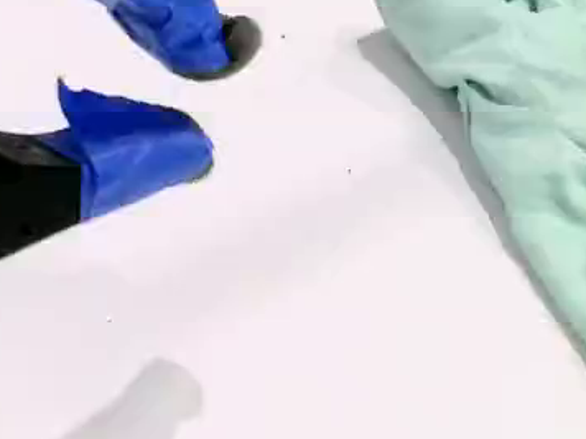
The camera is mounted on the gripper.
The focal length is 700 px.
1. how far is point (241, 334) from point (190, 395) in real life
15 mm
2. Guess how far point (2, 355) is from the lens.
136 mm
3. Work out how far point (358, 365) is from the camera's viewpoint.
121 mm
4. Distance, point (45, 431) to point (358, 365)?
53 mm
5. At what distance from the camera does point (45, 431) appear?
122 mm
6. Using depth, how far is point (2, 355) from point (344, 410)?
65 mm
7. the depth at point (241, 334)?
131 mm
